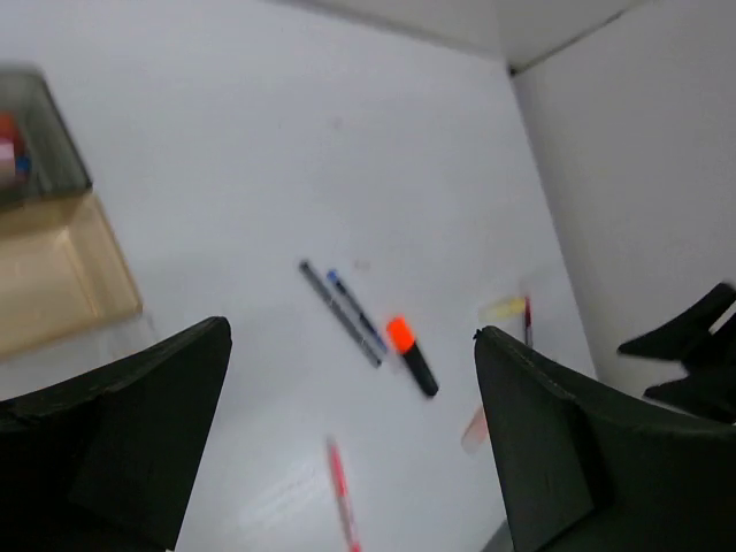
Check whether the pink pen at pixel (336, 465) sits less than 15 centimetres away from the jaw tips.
no

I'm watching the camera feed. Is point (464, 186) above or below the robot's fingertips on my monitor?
above

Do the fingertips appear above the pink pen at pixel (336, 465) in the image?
yes

